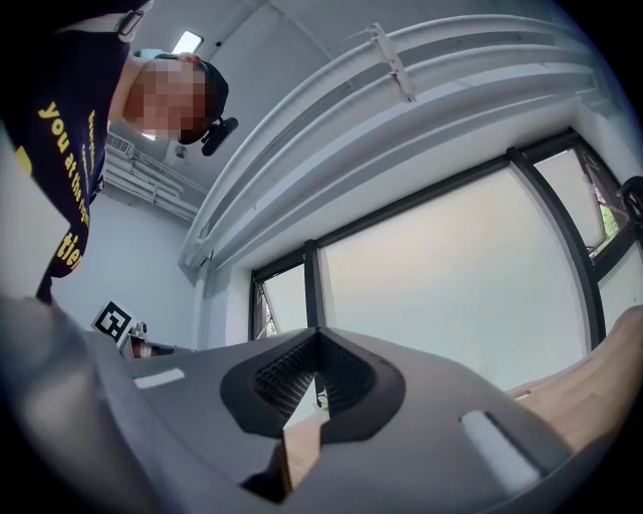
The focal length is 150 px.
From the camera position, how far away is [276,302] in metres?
1.558

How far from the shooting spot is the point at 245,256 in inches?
56.09

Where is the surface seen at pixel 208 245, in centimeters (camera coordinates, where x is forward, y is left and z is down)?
(148.6, 127.7, -10.0)

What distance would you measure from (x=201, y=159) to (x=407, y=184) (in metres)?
2.710

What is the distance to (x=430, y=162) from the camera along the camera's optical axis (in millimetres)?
656

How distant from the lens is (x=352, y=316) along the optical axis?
0.961 m

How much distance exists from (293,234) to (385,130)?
3.110 ft

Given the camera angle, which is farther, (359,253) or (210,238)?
(210,238)

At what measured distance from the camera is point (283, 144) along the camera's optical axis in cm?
154.9

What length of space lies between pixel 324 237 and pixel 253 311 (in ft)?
3.694

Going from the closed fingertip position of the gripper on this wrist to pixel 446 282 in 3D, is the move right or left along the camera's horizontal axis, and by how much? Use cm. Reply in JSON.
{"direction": "right", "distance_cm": 68.0}

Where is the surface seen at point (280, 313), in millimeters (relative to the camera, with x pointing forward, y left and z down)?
(1500, 428, 621)

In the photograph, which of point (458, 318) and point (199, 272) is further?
point (199, 272)

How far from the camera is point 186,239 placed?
1.374 meters

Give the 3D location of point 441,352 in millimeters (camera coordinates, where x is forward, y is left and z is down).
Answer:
(582, -616, 509)

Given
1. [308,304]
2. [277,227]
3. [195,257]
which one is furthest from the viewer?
[195,257]

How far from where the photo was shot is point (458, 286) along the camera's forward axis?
0.635 meters

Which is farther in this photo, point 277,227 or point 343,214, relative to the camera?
point 277,227

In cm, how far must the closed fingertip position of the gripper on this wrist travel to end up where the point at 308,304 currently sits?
101.3

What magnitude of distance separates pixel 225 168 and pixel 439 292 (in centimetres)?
148.4

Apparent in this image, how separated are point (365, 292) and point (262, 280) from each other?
1.150 m

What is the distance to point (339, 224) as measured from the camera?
1.135m

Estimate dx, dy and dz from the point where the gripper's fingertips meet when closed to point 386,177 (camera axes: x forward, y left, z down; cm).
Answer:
(64.6, -36.3, -47.9)

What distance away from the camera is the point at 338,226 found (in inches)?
45.56

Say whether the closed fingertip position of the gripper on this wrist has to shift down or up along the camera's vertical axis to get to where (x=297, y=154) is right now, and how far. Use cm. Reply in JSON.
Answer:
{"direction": "up", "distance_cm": 63.9}

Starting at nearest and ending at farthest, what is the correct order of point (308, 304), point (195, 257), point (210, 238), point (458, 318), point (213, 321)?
point (458, 318)
point (308, 304)
point (210, 238)
point (213, 321)
point (195, 257)

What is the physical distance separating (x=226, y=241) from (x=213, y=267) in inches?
30.21
